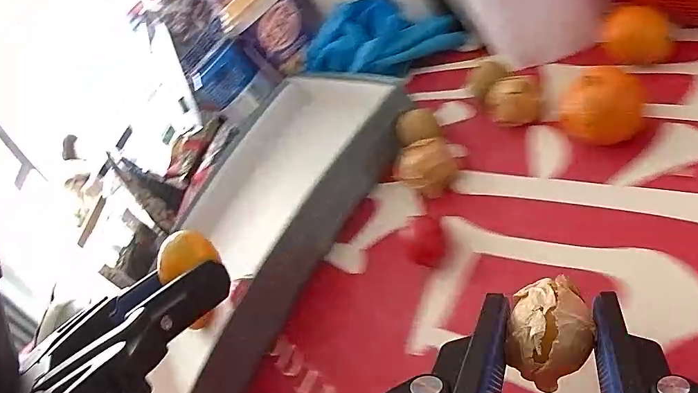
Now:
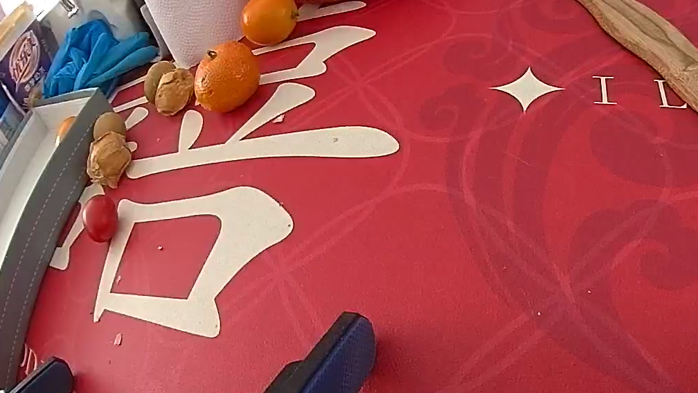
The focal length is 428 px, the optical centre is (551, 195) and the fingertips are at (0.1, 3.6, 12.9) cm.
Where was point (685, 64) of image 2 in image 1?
out of view
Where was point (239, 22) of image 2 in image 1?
[586, 29]
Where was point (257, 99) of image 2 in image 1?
[643, 136]
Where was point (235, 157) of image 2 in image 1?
[630, 208]
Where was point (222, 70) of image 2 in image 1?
[609, 102]
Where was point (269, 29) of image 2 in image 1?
[639, 50]
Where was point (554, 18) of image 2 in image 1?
out of view
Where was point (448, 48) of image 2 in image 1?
out of view
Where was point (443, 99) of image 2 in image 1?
out of view
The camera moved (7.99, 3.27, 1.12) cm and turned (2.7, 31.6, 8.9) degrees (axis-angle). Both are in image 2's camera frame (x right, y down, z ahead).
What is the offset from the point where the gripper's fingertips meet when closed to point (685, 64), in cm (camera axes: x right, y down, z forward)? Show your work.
Match in image 1: out of view, so can't triangulate
Estimated depth ≈ 17.3 cm
Right of the camera ≈ 5.8 cm
Down from the camera ≈ -5.6 cm
Offset = (right, down, depth) - fingertips = (5.8, -5.6, 17.3) - (0.1, 3.6, 12.9) = (5.7, -9.2, 4.4) cm
Between the fingers? no
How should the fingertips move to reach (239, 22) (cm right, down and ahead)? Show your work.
Match in image 1: (586, 29)
Lens distortion: too large to triangulate
Estimated depth ≈ 20.9 cm
Right of the camera ≈ -20.6 cm
Down from the camera ≈ -11.4 cm
Offset = (right, down, depth) - fingertips = (-20.6, -11.4, 20.9) - (0.1, 3.6, 12.9) = (-20.7, -15.0, 8.0) cm
Between the fingers? no
